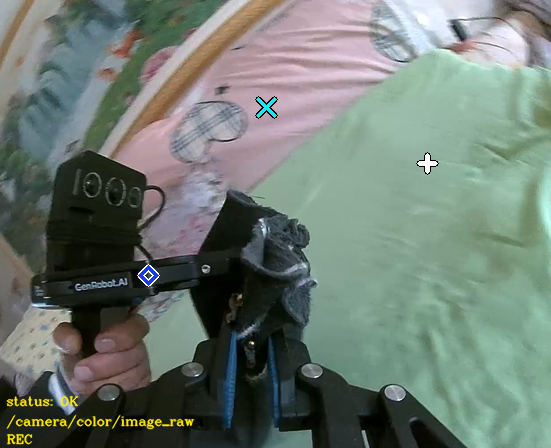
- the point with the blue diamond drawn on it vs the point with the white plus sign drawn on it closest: The point with the blue diamond drawn on it.
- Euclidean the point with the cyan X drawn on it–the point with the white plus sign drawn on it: 0.464 metres.
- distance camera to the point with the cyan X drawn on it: 0.658 metres.
